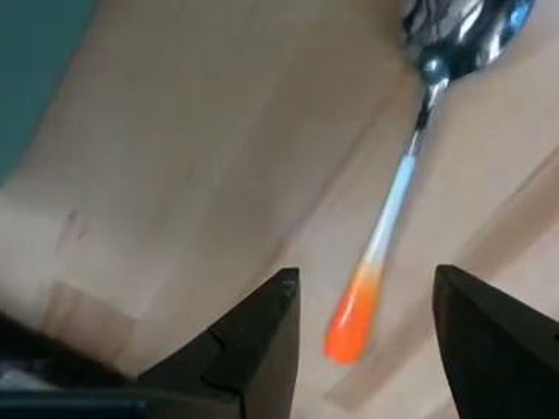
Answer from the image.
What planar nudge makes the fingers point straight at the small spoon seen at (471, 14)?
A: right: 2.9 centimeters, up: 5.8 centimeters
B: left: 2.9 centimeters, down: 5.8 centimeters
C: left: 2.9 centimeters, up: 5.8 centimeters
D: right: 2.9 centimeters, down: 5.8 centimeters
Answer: A
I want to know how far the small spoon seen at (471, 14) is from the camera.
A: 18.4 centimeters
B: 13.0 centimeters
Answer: B
